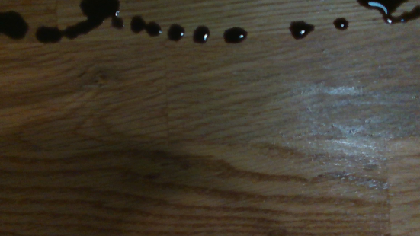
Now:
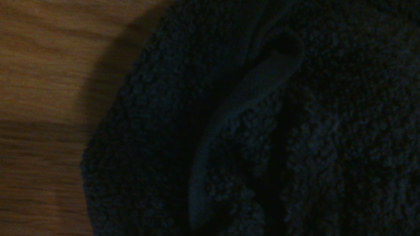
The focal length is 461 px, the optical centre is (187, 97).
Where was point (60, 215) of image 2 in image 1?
out of view
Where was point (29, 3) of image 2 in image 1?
out of view
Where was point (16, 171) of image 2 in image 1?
out of view
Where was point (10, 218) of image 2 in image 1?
out of view
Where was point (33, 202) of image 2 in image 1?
out of view
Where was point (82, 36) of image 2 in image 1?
out of view
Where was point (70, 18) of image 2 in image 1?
out of view
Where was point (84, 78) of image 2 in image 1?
out of view
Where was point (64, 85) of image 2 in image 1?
out of view
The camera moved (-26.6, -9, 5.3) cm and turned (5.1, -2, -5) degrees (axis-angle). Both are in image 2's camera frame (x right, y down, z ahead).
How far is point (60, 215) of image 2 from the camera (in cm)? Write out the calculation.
Same point in image 1: out of view, so can't triangulate
Estimated depth ≈ 18.4 cm
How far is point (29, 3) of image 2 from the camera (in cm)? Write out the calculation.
Same point in image 1: out of view, so can't triangulate
Estimated depth ≈ 19.5 cm
